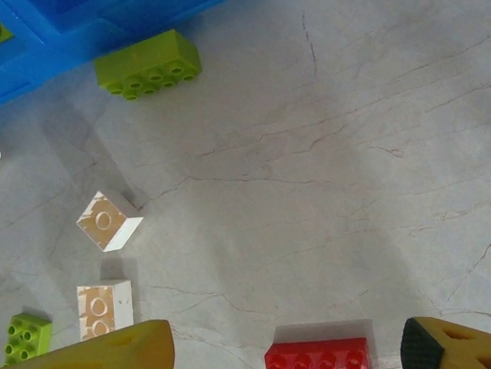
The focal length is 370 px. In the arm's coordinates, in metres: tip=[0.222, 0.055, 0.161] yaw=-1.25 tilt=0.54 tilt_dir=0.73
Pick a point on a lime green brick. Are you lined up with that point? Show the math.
Lime green brick: at (29, 332)
Going straight down, the gripper lands at: (341, 262)
Gap right in the picture ≈ -0.241 m
Gap up in the picture ≈ -0.060 m
Picture right, in the arm's axes = (cos(yaw), sin(yaw)) = (cos(-1.25), sin(-1.25)) = (0.315, -0.949)
Picture up, in the arm's axes = (-sin(yaw), cos(yaw)) = (0.949, 0.315)
Move = gap right * picture right + gap up * picture up = -0.241 * (0.315, -0.949) + (-0.060) * (0.949, 0.315) = (-0.133, 0.210) m
Goal = tip + move = (0.222, 0.055) + (-0.133, 0.210) = (0.089, 0.265) m
Distance to move = sqrt((-0.133)^2 + 0.210^2) = 0.249 m
Lined up (within 0.02 m)? 0.249 >= 0.02, so no
